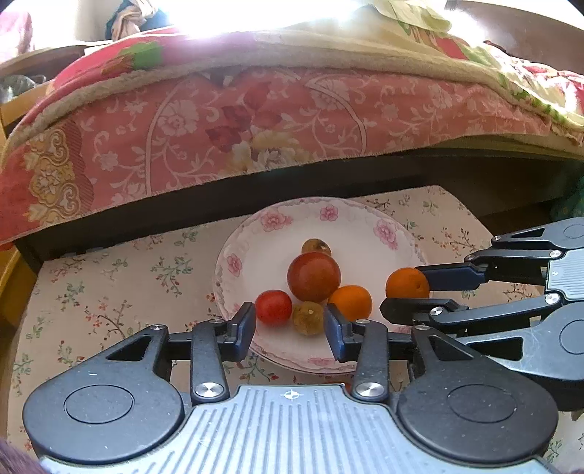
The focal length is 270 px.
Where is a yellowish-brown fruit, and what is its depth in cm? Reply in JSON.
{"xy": [308, 319], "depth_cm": 19.2}
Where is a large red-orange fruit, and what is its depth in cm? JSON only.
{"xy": [314, 277], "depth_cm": 20.3}
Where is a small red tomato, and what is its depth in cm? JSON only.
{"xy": [273, 307], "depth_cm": 19.7}
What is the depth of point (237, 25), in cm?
21.7
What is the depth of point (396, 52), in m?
0.255
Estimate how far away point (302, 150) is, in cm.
28.5
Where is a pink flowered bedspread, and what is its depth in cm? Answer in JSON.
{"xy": [256, 124], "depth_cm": 26.3}
